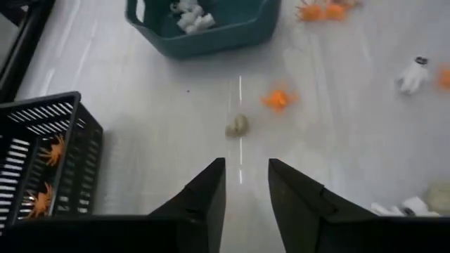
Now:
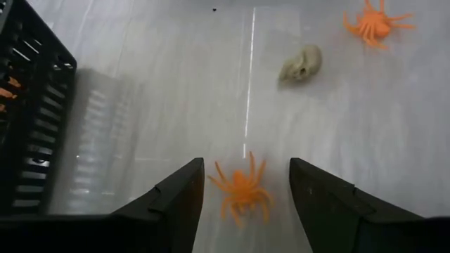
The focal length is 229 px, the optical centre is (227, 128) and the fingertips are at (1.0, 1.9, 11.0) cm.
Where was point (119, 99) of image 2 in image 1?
[132, 150]
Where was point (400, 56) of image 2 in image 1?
[294, 118]
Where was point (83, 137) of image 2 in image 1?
[108, 177]
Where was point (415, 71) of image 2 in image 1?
[300, 126]
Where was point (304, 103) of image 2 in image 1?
[240, 149]
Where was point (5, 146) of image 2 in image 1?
[72, 185]
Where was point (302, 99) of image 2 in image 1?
[239, 146]
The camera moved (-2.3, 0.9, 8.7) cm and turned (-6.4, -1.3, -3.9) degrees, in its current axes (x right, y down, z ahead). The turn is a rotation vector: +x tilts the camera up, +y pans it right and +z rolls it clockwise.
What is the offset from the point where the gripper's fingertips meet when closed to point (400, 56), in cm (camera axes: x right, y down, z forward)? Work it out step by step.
Match in image 1: (294, 118)
Lens distortion: small
With the camera's turn undone = (294, 118) rotated by (6.4, 1.3, 3.9) degrees = (302, 97)
Shift in x = 302 − 400 = -98 px
Pixels from centre = 302 − 227 = 75 px
Depth = (focal length × move right − pixels from centre × move ahead) ÷ shift = (229 × (-2.3) − 75 × 8.7) ÷ (-98) = (-526.7 − 652.5) ÷ (-98) = -1179.2 ÷ (-98) = 12.0 cm
Right of the camera = (x − centre x) × depth ÷ focal length = (400 − 227) × 12.0 ÷ 229 = 9.1 cm
Down from the camera = (y − centre y) × depth ÷ focal length = (56 − 128) × 12.0 ÷ 229 = -3.8 cm
From the fingertips = (right, down, depth) − fingertips = (9.1, -3.8, 12.0) − (1.0, 1.9, 11.0) = (8.1, -5.7, 1.0) cm
Between the fingers? no
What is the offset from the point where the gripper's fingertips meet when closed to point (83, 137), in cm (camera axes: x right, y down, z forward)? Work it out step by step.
Match in image 1: (108, 177)
Lens distortion: small
With the camera's turn undone = (108, 177) rotated by (6.4, 1.3, 3.9) degrees = (114, 143)
Shift in x = 114 − 83 = 31 px
Pixels from centre = 114 − 227 = -113 px
Depth = (focal length × move right − pixels from centre × move ahead) ÷ shift = (229 × (-2.3) − (-113) × 8.7) ÷ 31 = (-526.7 − (-983.1)) ÷ 31 = 456.4 ÷ 31 = 14.7 cm
Right of the camera = (x − centre x) × depth ÷ focal length = (83 − 227) × 14.7 ÷ 229 = -9.2 cm
Down from the camera = (y − centre y) × depth ÷ focal length = (137 − 128) × 14.7 ÷ 229 = 0.6 cm
From the fingertips = (right, down, depth) − fingertips = (-9.2, 0.6, 14.7) − (1.0, 1.9, 11.0) = (-10.2, -1.3, 3.7) cm
Between the fingers? no
